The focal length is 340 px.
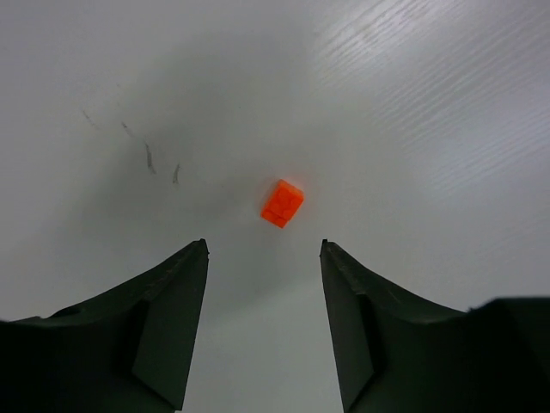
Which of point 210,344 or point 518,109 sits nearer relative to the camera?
point 518,109

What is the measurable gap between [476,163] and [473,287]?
3.37 inches

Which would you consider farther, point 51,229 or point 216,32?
point 51,229

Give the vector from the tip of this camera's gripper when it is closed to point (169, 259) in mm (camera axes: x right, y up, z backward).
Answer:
(-31, 0, 31)

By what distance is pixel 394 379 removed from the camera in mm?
62

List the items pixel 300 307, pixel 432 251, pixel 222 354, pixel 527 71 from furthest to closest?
pixel 222 354
pixel 300 307
pixel 432 251
pixel 527 71

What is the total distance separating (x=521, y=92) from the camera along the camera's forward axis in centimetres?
17.3

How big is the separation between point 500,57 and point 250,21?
4.99 inches

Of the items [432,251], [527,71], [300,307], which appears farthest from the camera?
[300,307]

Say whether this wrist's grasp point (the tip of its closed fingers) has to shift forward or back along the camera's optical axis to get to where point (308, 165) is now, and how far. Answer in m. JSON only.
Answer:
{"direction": "forward", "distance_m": 0.045}

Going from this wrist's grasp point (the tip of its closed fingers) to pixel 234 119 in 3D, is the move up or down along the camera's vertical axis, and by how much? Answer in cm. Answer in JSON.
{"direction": "up", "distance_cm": 6.7}

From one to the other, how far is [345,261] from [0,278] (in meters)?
0.25

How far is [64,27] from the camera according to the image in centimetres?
17.2

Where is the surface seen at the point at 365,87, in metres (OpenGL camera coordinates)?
(0.046, 0.063, -0.176)

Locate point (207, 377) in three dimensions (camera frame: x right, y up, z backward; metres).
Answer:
(-0.056, -0.134, -0.264)

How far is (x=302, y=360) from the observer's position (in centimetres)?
25.2

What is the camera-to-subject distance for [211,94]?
0.18 metres

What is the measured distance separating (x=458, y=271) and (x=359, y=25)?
0.525 ft

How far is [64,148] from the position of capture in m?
0.20

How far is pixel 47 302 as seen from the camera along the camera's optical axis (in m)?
0.24

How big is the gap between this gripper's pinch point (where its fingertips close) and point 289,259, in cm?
7.3

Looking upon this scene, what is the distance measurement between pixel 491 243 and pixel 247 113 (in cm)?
16.8

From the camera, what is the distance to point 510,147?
7.26 inches

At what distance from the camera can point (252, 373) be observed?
0.853 feet

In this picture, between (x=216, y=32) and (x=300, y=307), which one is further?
(x=300, y=307)

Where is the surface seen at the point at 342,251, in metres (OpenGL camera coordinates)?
(0.024, -0.017, -0.127)

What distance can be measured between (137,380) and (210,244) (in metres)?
0.14
